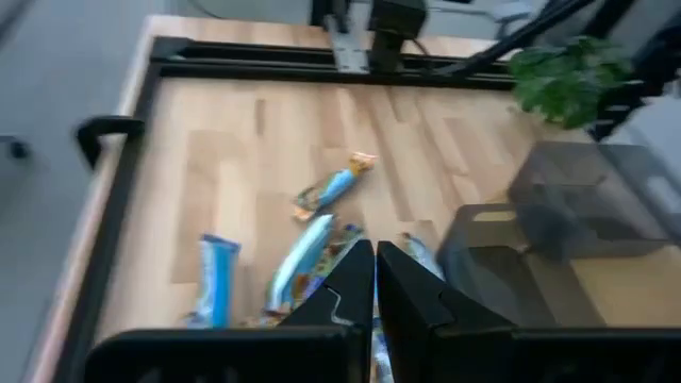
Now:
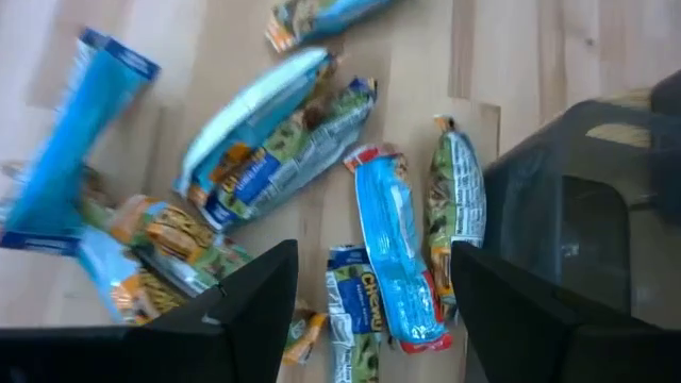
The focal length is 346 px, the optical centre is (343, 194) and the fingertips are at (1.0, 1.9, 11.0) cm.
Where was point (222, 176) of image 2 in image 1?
[295, 293]
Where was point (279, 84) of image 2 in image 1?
[313, 237]
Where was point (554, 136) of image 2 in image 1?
[456, 226]
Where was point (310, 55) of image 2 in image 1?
[323, 218]
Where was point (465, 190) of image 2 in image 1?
[428, 267]
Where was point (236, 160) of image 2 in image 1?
[298, 283]
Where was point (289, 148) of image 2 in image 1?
[327, 268]
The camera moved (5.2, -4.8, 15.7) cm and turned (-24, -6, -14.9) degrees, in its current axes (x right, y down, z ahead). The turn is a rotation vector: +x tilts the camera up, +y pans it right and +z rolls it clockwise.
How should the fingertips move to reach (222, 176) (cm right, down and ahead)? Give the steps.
Match in image 1: (295, 293)
Lens distortion: small
Without the rotation = (295, 293) rotated by (24, 6, 14.9) degrees = (328, 136)
Disparity in x = 328 - 222 = 106 px
Pixels from centre = 328 - 343 = -15 px
Depth = (focal length * move right - pixels from centre * move ahead) / disparity = (346 * 5.2 - (-15) * 15.7) / 106 = (1799.2 - (-235.5)) / 106 = 2034.7 / 106 = 19.2 cm
Right of the camera = (x - centre x) * depth / focal length = (222 - 343) * 19.2 / 346 = -6.7 cm
Down from the camera = (y - centre y) * depth / focal length = (176 - 194) * 19.2 / 346 = -1.0 cm
From the fingertips = (right, down, depth) - fingertips = (-6.7, -1.0, 19.2) - (1.0, 1.9, 11.0) = (-7.7, -2.9, 8.2) cm
Between the fingers? no
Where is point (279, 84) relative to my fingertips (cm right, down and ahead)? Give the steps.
Match in image 1: (313, 237)
Lens distortion: small
Without the rotation = (313, 237) rotated by (24, 6, 14.9) degrees = (358, 86)
Disparity in x = 358 - 279 = 79 px
Pixels from centre = 358 - 343 = 15 px
Depth = (focal length * move right - pixels from centre * move ahead) / disparity = (346 * 5.2 - 15 * 15.7) / 79 = (1799.2 - 235.5) / 79 = 1563.7 / 79 = 19.8 cm
Right of the camera = (x - centre x) * depth / focal length = (279 - 343) * 19.8 / 346 = -3.7 cm
Down from the camera = (y - centre y) * depth / focal length = (84 - 194) * 19.8 / 346 = -6.3 cm
From the fingertips = (right, down, depth) - fingertips = (-3.7, -6.3, 19.8) - (1.0, 1.9, 11.0) = (-4.7, -8.2, 8.8) cm
Between the fingers? no
